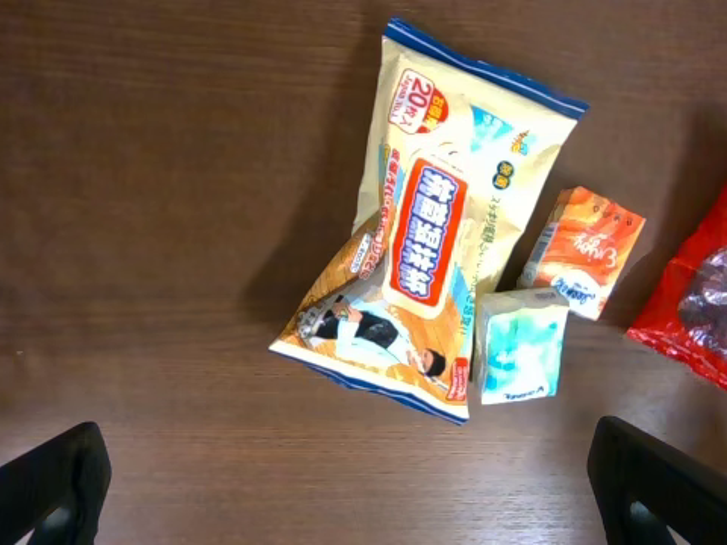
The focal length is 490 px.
What is the direct line distance between the snack packet @ (435, 273) and point (374, 183) in centimetres? Spell it out.
Answer:
seven centimetres
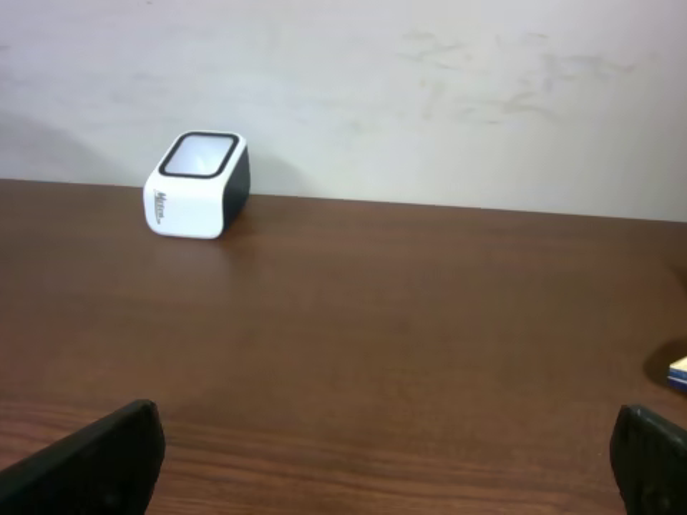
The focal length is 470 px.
What is the direct line distance between the scanner @ (199, 183) and point (248, 478) in centimetres? Spell it out.
Answer:
thirty-three centimetres
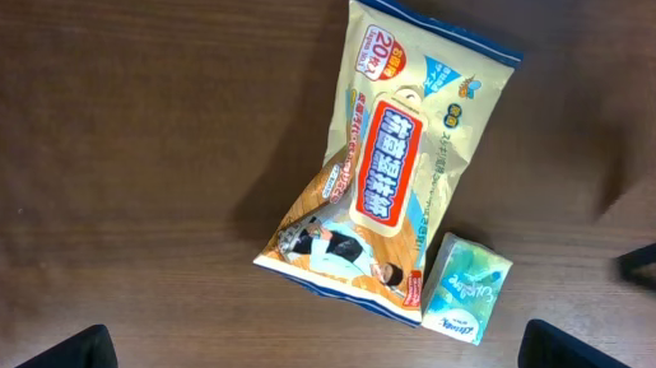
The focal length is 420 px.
What is the direct line distance between the teal pack @ (468, 287) and the bag @ (403, 199) in centimetres? Spell it out.
Answer:
nine centimetres
